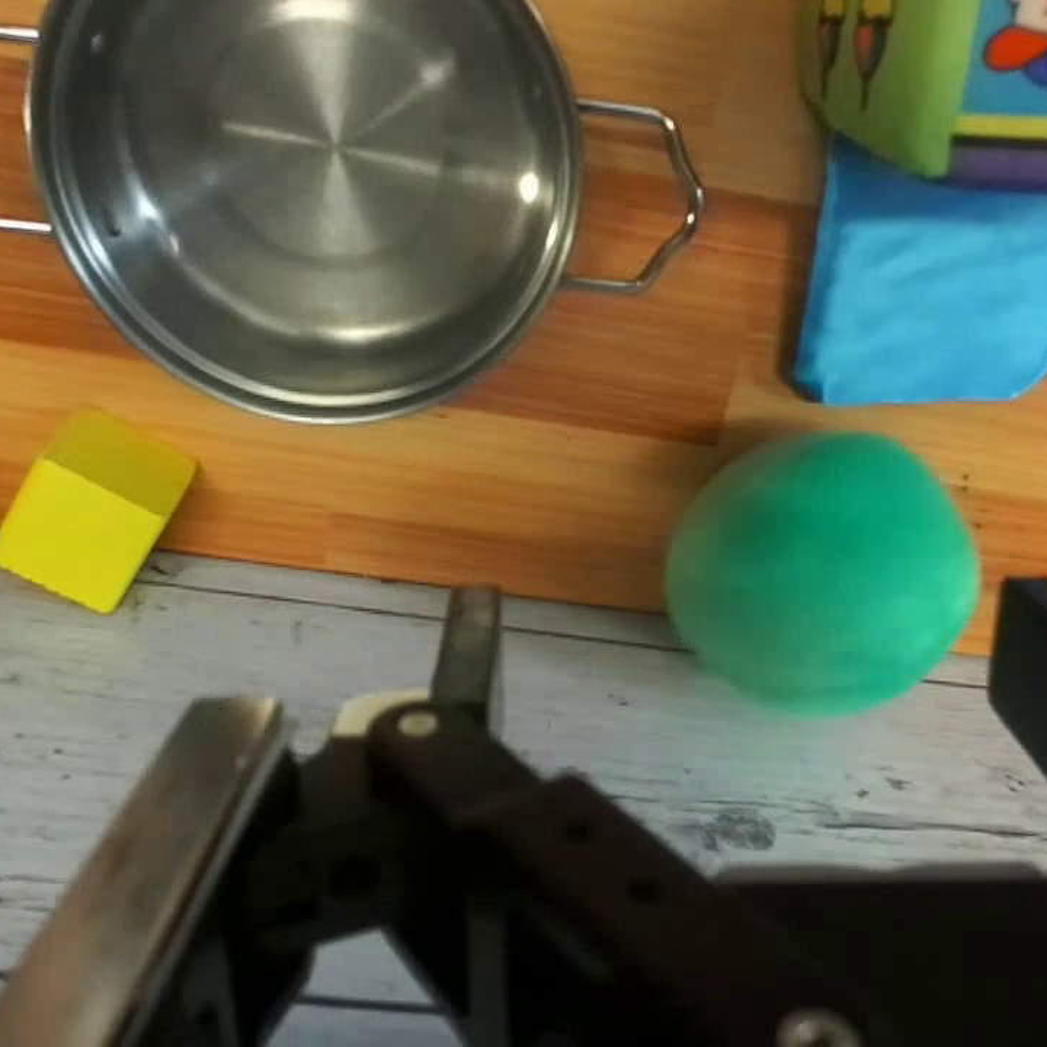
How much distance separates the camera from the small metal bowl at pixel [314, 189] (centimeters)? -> about 22.3 cm
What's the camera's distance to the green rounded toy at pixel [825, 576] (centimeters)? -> about 21.9 cm
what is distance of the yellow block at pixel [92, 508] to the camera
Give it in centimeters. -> about 23.2 cm
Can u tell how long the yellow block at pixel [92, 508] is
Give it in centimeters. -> about 4.2 cm
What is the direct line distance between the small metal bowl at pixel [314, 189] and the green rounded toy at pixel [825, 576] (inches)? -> about 5.2 in
